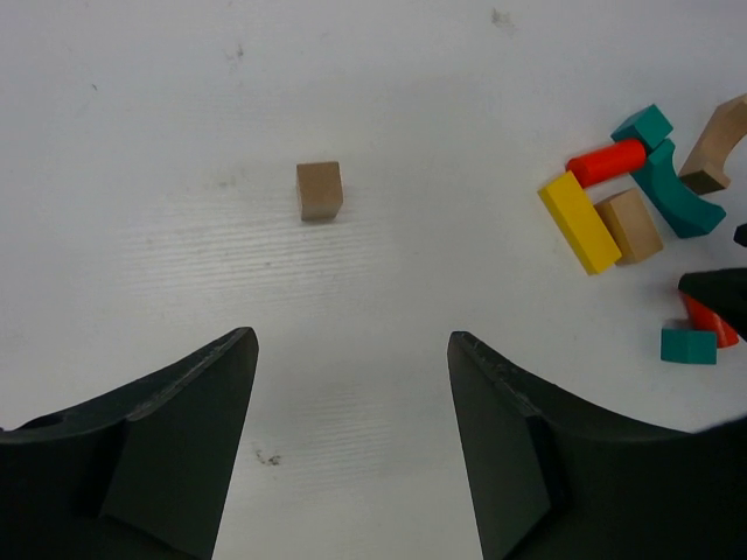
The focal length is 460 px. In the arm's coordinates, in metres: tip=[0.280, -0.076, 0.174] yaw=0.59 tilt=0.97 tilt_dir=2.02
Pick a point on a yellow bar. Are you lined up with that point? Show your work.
Yellow bar: at (564, 197)
Going straight down, the gripper lands at: (315, 329)
Gap right in the image ≈ 0.177 m
Gap up in the image ≈ 0.095 m
Image right, in the arm's axes = (cos(yaw), sin(yaw)) = (cos(0.59), sin(0.59)) = (0.831, 0.556)
Image up, in the arm's axes = (-sin(yaw), cos(yaw)) = (-0.556, 0.831)
Move = gap right × image right + gap up × image up = 0.177 × (0.831, 0.556) + 0.095 × (-0.556, 0.831) = (0.094, 0.177) m
Goal = tip + move = (0.280, -0.076) + (0.094, 0.177) = (0.374, 0.101) m
Length of the move = √(0.094² + 0.177²) = 0.200 m
Lined up (within 0.02 m)? 0.200 ≥ 0.02, so no
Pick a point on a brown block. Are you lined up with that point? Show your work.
Brown block: at (623, 212)
Going straight down, the gripper lands at: (315, 329)
Gap right in the image ≈ 0.216 m
Gap up in the image ≈ 0.083 m
Image right, in the arm's axes = (cos(yaw), sin(yaw)) = (cos(0.59), sin(0.59)) = (0.831, 0.556)
Image up, in the arm's axes = (-sin(yaw), cos(yaw)) = (-0.556, 0.831)
Move = gap right × image right + gap up × image up = 0.216 × (0.831, 0.556) + 0.083 × (-0.556, 0.831) = (0.133, 0.189) m
Goal = tip + move = (0.280, -0.076) + (0.133, 0.189) = (0.413, 0.113) m
Length of the move = √(0.133² + 0.189²) = 0.231 m
Lined up (within 0.02 m)? 0.231 ≥ 0.02, so no
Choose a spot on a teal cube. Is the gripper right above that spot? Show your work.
Teal cube: at (683, 347)
Going straight down, the gripper lands at: (315, 329)
Gap right in the image ≈ 0.269 m
Gap up in the image ≈ -0.013 m
Image right, in the arm's axes = (cos(yaw), sin(yaw)) = (cos(0.59), sin(0.59)) = (0.831, 0.556)
Image up, in the arm's axes = (-sin(yaw), cos(yaw)) = (-0.556, 0.831)
Move = gap right × image right + gap up × image up = 0.269 × (0.831, 0.556) + (-0.013) × (-0.556, 0.831) = (0.231, 0.139) m
Goal = tip + move = (0.280, -0.076) + (0.231, 0.139) = (0.511, 0.063) m
Length of the move = √(0.231² + 0.139²) = 0.270 m
Lined up (within 0.02 m)? 0.270 ≥ 0.02, so no
